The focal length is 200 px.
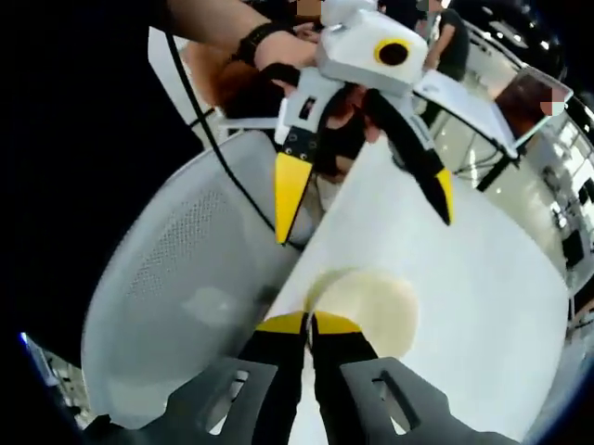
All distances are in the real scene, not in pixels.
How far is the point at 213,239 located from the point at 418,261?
0.925 ft

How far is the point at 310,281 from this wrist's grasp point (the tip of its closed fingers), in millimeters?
125

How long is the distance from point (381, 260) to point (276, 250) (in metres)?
0.149

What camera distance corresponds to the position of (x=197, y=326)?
0.625 feet

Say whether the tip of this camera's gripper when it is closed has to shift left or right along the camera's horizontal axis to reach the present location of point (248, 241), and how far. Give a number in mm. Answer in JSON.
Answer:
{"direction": "left", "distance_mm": 78}

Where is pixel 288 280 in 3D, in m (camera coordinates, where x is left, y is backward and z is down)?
(0.025, -0.252, 0.072)

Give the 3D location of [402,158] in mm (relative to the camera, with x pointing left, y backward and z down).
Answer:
(-82, -149, -59)

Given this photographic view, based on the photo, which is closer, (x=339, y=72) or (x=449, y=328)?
(x=339, y=72)

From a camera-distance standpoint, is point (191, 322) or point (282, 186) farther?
point (191, 322)

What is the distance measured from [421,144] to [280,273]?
23.2 cm

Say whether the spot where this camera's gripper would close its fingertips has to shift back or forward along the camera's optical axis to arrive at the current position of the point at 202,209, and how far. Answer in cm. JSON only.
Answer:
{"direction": "forward", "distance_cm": 3.4}

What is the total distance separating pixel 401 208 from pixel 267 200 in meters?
0.227

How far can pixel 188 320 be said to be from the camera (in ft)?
0.597

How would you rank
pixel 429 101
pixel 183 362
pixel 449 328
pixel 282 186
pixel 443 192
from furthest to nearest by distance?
pixel 429 101
pixel 449 328
pixel 183 362
pixel 443 192
pixel 282 186

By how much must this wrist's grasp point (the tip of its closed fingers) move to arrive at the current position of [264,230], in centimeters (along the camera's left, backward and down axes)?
(6.0, -9.6, -5.0)

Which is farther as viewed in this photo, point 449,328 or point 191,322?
point 449,328

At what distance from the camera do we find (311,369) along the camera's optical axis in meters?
0.198

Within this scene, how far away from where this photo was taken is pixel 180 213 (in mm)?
147

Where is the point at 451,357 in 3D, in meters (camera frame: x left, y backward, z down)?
(-0.228, -0.194, 0.208)

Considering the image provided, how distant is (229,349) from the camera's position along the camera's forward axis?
22.2 centimetres

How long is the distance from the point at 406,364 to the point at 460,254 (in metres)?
0.211

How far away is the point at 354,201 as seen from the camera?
309mm

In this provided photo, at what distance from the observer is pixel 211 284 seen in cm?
19.8

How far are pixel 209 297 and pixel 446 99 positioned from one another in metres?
0.547

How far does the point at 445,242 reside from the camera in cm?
28.3

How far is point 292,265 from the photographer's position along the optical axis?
0.282 metres

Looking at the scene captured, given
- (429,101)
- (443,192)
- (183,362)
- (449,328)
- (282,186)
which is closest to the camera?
(282,186)
